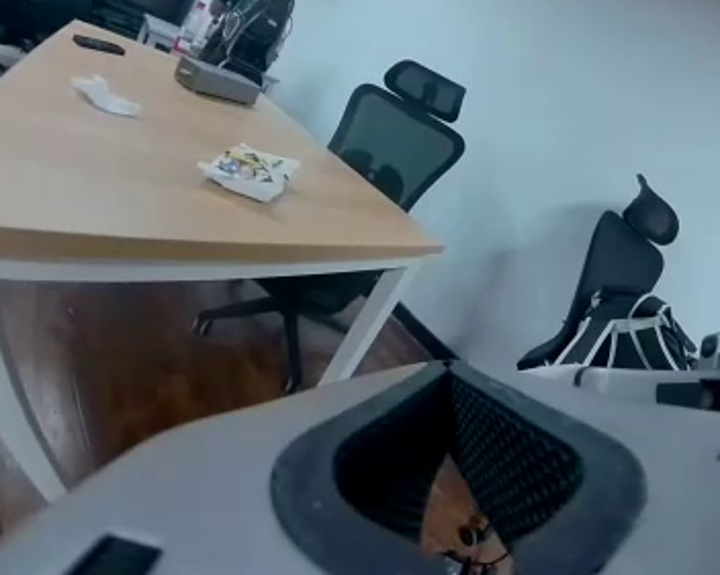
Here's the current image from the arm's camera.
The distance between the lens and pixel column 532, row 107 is 1118 mm.
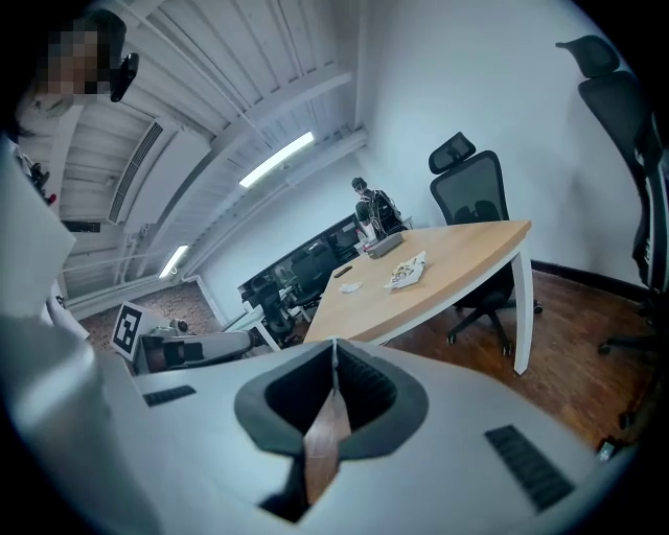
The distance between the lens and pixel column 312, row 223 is 3325 mm.
